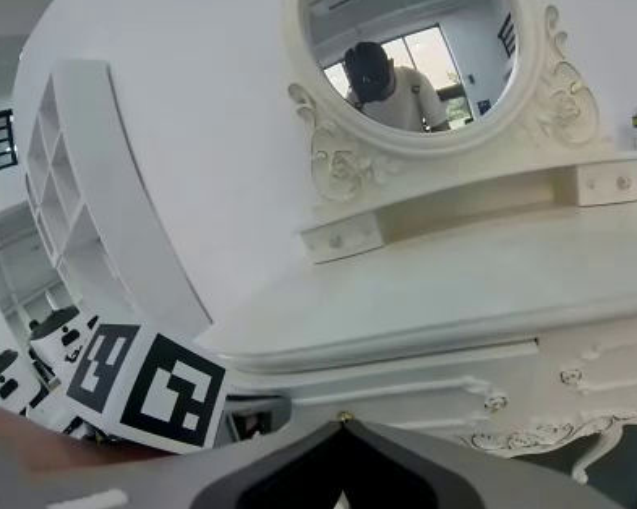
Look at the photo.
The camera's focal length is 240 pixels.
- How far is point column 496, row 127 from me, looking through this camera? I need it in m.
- 0.399 metres.
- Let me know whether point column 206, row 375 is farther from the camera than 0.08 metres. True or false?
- True.
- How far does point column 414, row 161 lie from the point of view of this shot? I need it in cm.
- 49.6 centimetres.
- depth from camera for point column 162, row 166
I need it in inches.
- 33.3 inches.
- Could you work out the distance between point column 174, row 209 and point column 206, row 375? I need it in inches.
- 36.7 inches.
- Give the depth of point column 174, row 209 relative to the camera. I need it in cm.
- 89.2 centimetres.
